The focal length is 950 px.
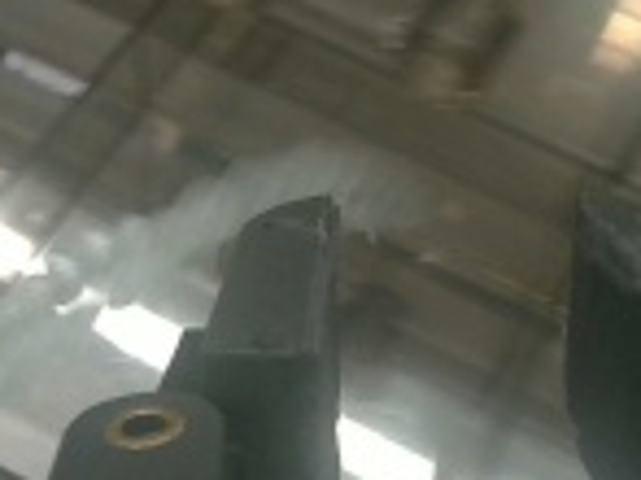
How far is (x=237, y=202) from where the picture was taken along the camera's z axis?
192 millimetres

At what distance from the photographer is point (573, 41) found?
103 mm

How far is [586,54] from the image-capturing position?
0.103 meters

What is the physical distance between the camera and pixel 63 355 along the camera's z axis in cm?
17.2

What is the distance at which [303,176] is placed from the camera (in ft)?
0.642

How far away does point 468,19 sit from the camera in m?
0.105

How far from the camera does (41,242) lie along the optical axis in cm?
18.3

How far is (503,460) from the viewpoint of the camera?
0.168m

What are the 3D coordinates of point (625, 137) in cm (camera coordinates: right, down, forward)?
(3.5, -1.2, 10.7)

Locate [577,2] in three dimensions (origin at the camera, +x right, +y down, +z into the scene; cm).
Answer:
(2.7, -2.5, 10.0)

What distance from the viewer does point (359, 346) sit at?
0.177m

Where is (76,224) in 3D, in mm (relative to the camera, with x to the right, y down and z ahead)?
(-46, -3, 186)
